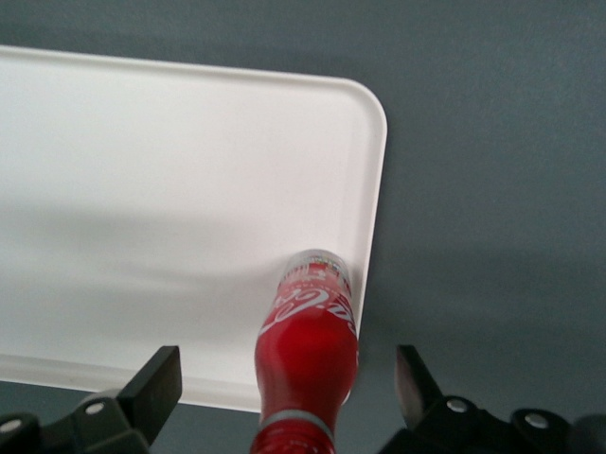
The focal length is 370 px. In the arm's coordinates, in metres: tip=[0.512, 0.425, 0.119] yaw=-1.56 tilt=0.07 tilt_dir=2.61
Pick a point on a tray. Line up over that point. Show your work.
Tray: pixel (171, 189)
Spot straight below the gripper: (284, 352)
Gap right in the picture ≈ -0.098 m
Gap up in the picture ≈ 0.059 m
Picture right, in the arm's axes = (cos(yaw), sin(yaw)) = (cos(-1.56), sin(-1.56)) = (0.011, -1.000)
Picture up, in the arm's axes = (-sin(yaw), cos(yaw)) = (1.000, 0.011)
Move = gap right × picture right + gap up × picture up = -0.098 × (0.011, -1.000) + 0.059 × (1.000, 0.011) = (0.058, 0.099) m
Target = tip + move = (0.512, 0.425) + (0.058, 0.099) = (0.570, 0.524) m
Distance to move = √(0.058² + 0.099²) = 0.115 m
Lined up before moving (within 0.02 m)? 0.115 ≥ 0.02, so no
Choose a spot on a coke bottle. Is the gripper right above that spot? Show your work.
Coke bottle: pixel (309, 363)
Spot straight below the gripper: (284, 352)
Gap right in the picture ≈ 0.011 m
Gap up in the picture ≈ -0.002 m
Picture right, in the arm's axes = (cos(yaw), sin(yaw)) = (cos(-1.56), sin(-1.56)) = (0.011, -1.000)
Picture up, in the arm's axes = (-sin(yaw), cos(yaw)) = (1.000, 0.011)
Move = gap right × picture right + gap up × picture up = 0.011 × (0.011, -1.000) + (-0.002) × (1.000, 0.011) = (-0.002, -0.011) m
Target = tip + move = (0.512, 0.425) + (-0.002, -0.011) = (0.510, 0.414) m
Distance to move = √((-0.002)² + (-0.011)²) = 0.011 m
Lined up (within 0.02 m)? 0.011 < 0.02, so yes
